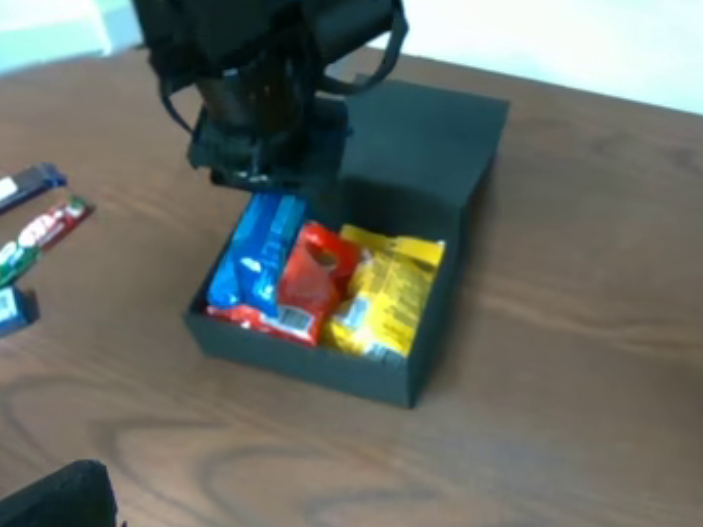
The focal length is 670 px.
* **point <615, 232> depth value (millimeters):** 677
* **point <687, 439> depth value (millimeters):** 545
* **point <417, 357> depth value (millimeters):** 562
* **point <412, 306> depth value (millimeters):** 604
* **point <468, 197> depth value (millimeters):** 625
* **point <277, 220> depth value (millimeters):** 513
